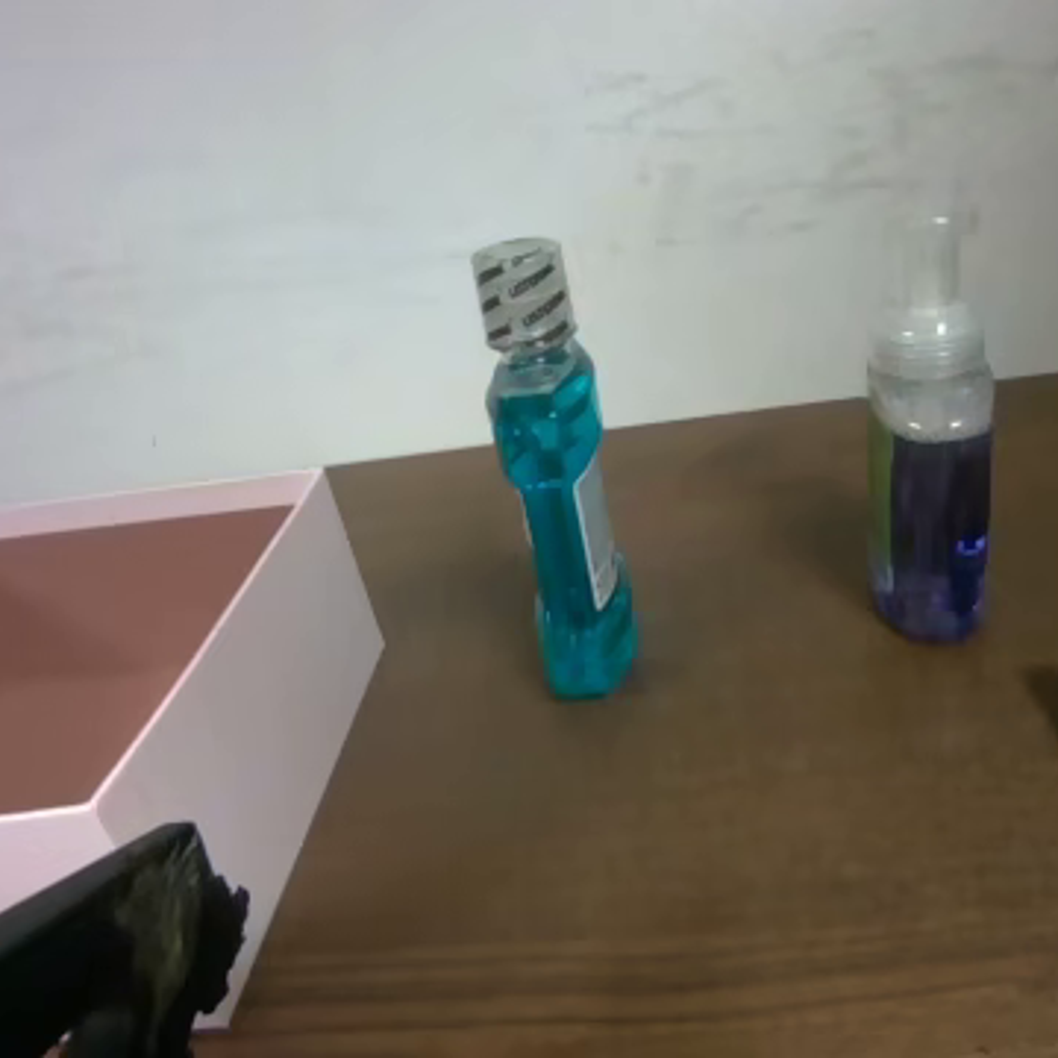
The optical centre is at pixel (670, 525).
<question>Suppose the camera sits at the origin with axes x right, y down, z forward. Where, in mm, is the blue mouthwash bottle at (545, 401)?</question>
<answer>(-43, -43, 327)</answer>
